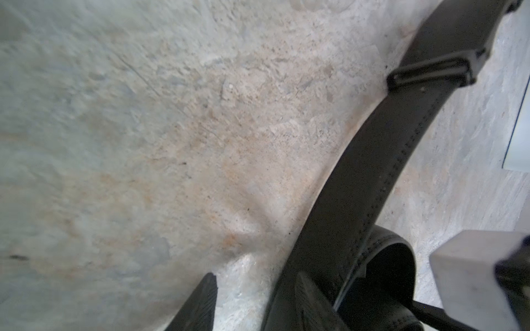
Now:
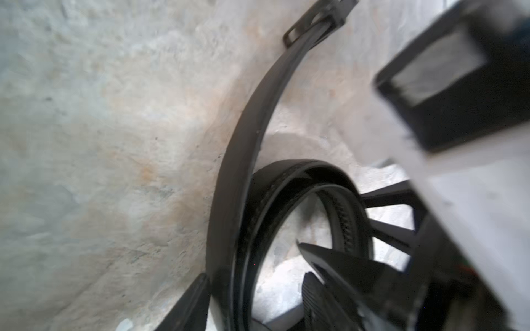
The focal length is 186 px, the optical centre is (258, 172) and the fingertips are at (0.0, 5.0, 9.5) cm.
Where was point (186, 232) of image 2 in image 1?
[240, 297]
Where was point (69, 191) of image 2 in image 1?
[168, 244]
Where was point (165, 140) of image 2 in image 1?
[254, 211]
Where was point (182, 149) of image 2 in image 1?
[264, 222]
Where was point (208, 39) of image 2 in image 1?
[317, 129]
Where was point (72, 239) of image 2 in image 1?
[154, 287]
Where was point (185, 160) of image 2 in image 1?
[262, 231]
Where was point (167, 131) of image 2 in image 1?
[258, 204]
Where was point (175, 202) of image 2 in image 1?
[242, 268]
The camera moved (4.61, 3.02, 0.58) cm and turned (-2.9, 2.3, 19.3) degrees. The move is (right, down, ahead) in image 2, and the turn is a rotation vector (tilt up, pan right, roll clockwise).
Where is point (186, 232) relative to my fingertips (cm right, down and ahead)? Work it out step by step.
Same point in image 1: (240, 297)
Lens distortion: small
Without the rotation = (240, 297) rotated by (2.9, -2.3, -19.3) degrees = (273, 284)
Parallax in x = 273 - 186 = 87 px
Pixels from centre = 273 - 258 = 15 px
Depth = (focal length * move right - pixels from centre * move ahead) / parallax = (186 * 4.61 - 15 * 0.58) / 87 = (857.46 - 8.7) / 87 = 848.76 / 87 = 9.8 cm
Right of the camera ~ -3.7 cm
Down from the camera ~ 2.9 cm
Offset = (right, down, depth) - fingertips = (-3.7, 2.9, 9.8) - (0.0, 5.0, 9.5) = (-3.7, -2.1, 0.3) cm
Between the fingers? no
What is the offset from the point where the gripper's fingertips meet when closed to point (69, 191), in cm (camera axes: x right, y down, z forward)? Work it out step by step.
Same point in image 1: (168, 244)
Lens distortion: small
Without the rotation = (168, 244) rotated by (2.9, -2.3, -19.3) degrees = (188, 261)
Parallax in x = 188 - 69 = 119 px
Pixels from centre = 188 - 258 = -70 px
Depth = (focal length * move right - pixels from centre * move ahead) / parallax = (186 * 4.61 - (-70) * 0.58) / 119 = (857.46 - (-40.6)) / 119 = 898.06 / 119 = 7.5 cm
Right of the camera = (x - centre x) * depth / focal length = (69 - 258) * 7.5 / 186 = -7.6 cm
Down from the camera = (y - centre y) * depth / focal length = (191 - 172) * 7.5 / 186 = 0.8 cm
Offset = (right, down, depth) - fingertips = (-7.6, 0.8, 7.5) - (0.0, 5.0, 9.5) = (-7.6, -4.2, -2.0) cm
Between the fingers? no
